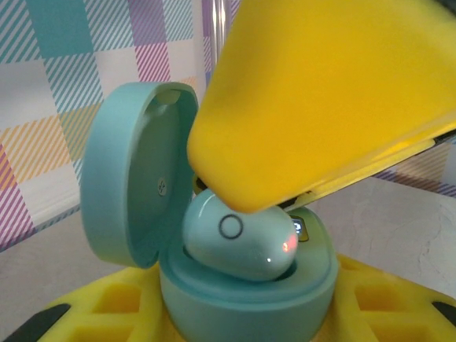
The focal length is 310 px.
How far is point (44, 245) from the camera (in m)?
0.46
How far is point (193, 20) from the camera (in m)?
0.72
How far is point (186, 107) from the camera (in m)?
0.09
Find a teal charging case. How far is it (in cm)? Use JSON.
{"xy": [137, 193], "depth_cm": 6.7}
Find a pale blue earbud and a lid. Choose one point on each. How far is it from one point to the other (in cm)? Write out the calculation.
Pale blue earbud: at (252, 247), depth: about 5.3 cm
Lid: at (137, 172), depth: about 6.6 cm
Difference in the image plane: about 2.7 cm
Depth difference = 6.6 - 5.3 = 1.3 cm
Distance = sqrt(difference in the image plane^2 + depth difference^2) = sqrt(2.7^2 + 1.3^2) = 3.0 cm
